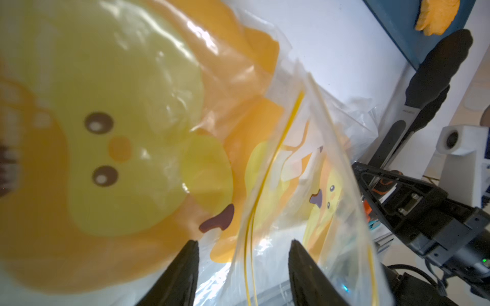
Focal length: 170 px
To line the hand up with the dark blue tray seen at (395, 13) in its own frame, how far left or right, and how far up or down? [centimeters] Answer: It's 14.5 centimeters right and 12.5 centimeters up.
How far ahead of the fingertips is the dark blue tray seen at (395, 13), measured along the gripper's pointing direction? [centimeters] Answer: 14.0 centimeters in the pointing direction.
